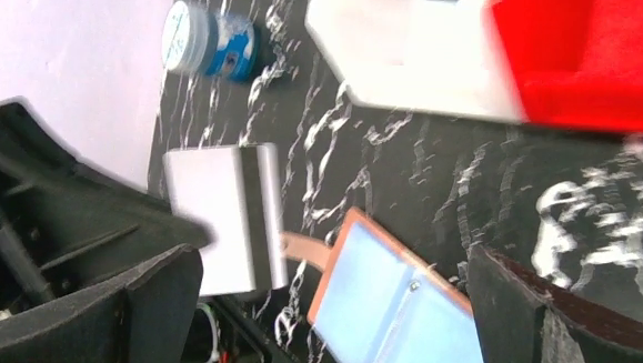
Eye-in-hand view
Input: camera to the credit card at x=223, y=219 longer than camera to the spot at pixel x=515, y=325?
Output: yes
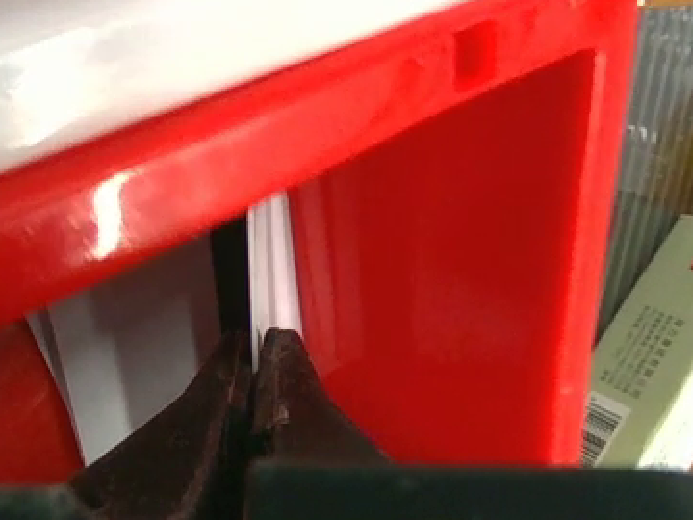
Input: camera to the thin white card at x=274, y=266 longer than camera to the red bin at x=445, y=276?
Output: yes
